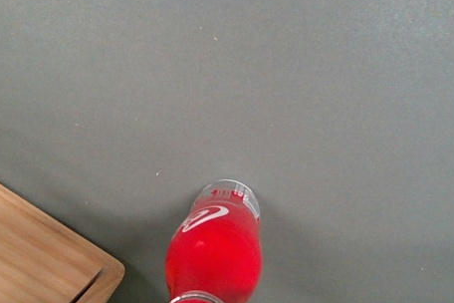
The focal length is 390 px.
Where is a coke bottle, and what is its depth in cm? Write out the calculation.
Position in the image: (213, 256)
Edges: (165, 266), (248, 298)
Size in the image = sqrt((248 - 165)^2 + (298 - 266)^2) = 89 px
Physical size ≈ 4.4 cm
Depth = focal length * physical size / size in the image = 390 * 4.4 / 89 = 19.3 cm
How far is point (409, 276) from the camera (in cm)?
31.6
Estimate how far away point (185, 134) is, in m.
0.30
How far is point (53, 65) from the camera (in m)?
0.29
